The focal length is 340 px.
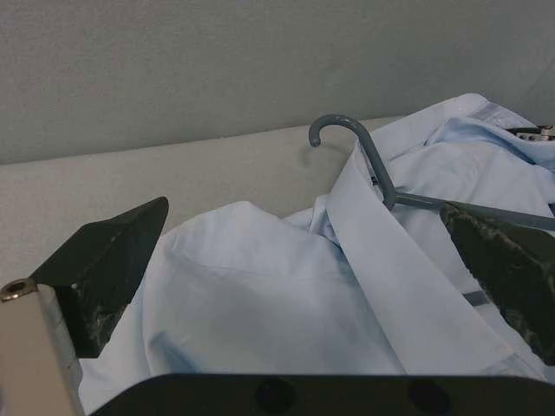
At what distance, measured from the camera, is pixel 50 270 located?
3.02 inches

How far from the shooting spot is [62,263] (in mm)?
79

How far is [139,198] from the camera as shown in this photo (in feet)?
0.997

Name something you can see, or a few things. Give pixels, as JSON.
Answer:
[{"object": "hanger", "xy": [379, 180]}]
